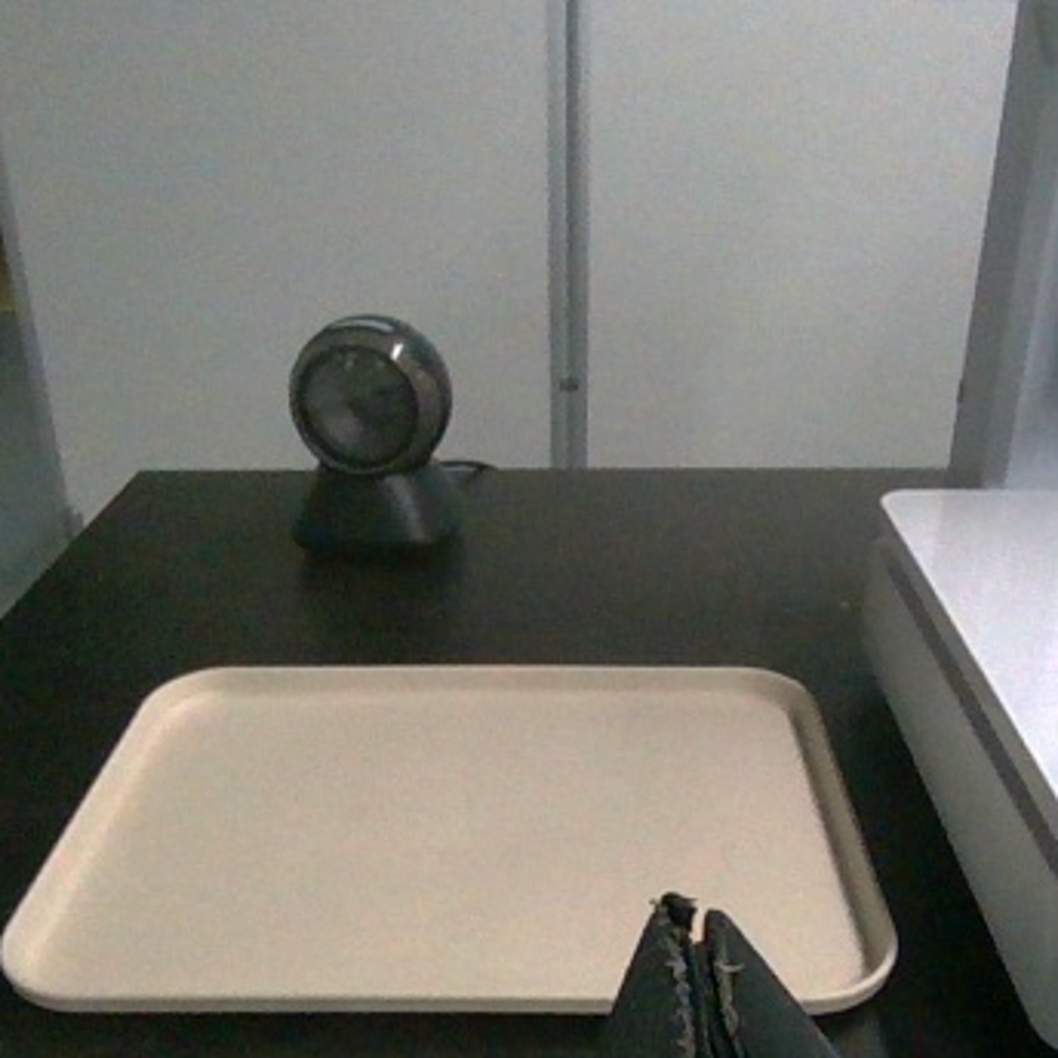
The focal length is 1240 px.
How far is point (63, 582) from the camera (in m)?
0.705
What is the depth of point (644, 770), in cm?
52.5
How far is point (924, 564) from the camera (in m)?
0.499
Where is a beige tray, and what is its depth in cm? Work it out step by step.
Location: (302, 838)
Edge pixels: (59, 839), (859, 839)
Apparent size = 859 - 59 = 800 px
True size: about 30.6 cm
Depth = focal length * true size / apparent size = 1240 * 30.6 / 800 = 47.4 cm
